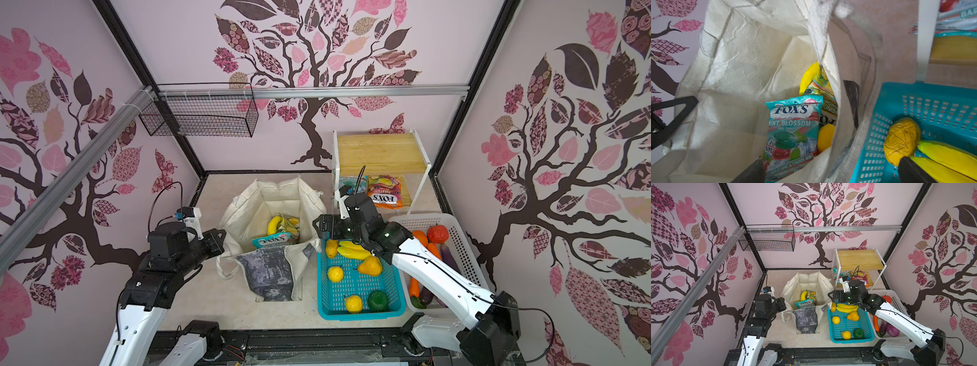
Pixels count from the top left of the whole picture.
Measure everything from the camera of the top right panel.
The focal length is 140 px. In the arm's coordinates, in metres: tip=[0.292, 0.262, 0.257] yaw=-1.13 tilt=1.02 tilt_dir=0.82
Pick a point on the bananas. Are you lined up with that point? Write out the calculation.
Bananas: pixel (959, 165)
Going straight down, the gripper lands at: (887, 159)
Error right in the picture ≈ 0.099 m
Error up in the picture ≈ -0.008 m
Picture right, in the arm's axes = (cos(yaw), sin(yaw)) = (cos(-1.13), sin(-1.13)) = (0.427, -0.904)
Picture up, in the arm's axes = (-sin(yaw), cos(yaw)) = (0.904, 0.427)
Move = error right × picture right + error up × picture up = 0.099 × (0.427, -0.904) + (-0.008) × (0.904, 0.427) = (0.035, -0.093) m
Goal = tip + move = (0.292, 0.262) + (0.035, -0.093) = (0.327, 0.169) m
Distance to move = √(0.035² + (-0.093)²) = 0.099 m
Lined up (within 0.02 m)? 0.099 ≥ 0.02, so no
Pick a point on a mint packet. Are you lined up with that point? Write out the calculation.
Mint packet: pixel (792, 132)
Going straight down, the gripper lands at: (887, 159)
Error right in the picture ≈ -0.158 m
Error up in the picture ≈ 0.048 m
Picture right, in the arm's axes = (cos(yaw), sin(yaw)) = (cos(-1.13), sin(-1.13)) = (0.427, -0.904)
Picture up, in the arm's axes = (-sin(yaw), cos(yaw)) = (0.904, 0.427)
Move = error right × picture right + error up × picture up = -0.158 × (0.427, -0.904) + 0.048 × (0.904, 0.427) = (-0.024, 0.163) m
Goal = tip + move = (0.292, 0.262) + (-0.024, 0.163) = (0.268, 0.425) m
Distance to move = √((-0.024)² + 0.163²) = 0.165 m
Lined up (within 0.02 m)? 0.165 ≥ 0.02, so no
